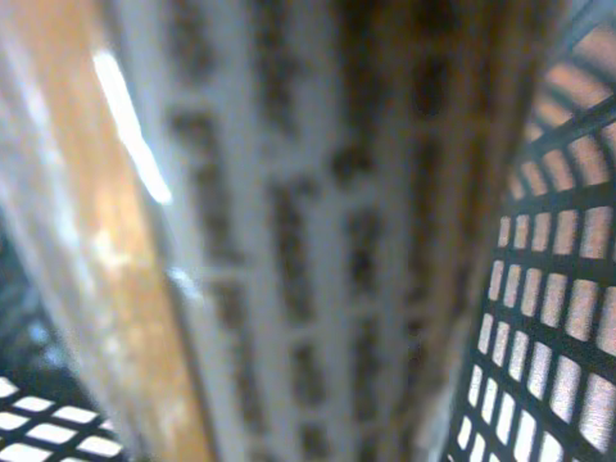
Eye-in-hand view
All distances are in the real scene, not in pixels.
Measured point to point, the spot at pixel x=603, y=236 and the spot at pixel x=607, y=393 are 6.4 cm apart.
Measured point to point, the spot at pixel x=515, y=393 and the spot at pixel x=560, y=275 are 7.1 cm apart.
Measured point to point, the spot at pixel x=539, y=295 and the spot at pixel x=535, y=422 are 6.4 cm apart.
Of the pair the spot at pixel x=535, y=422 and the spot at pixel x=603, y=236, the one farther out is the spot at pixel x=535, y=422.
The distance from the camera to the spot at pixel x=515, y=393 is 22.3 cm.
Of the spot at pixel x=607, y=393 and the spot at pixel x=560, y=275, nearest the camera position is the spot at pixel x=607, y=393.
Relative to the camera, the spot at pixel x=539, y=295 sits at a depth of 21.7 cm.
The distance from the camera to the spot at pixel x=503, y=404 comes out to 23.2 cm.
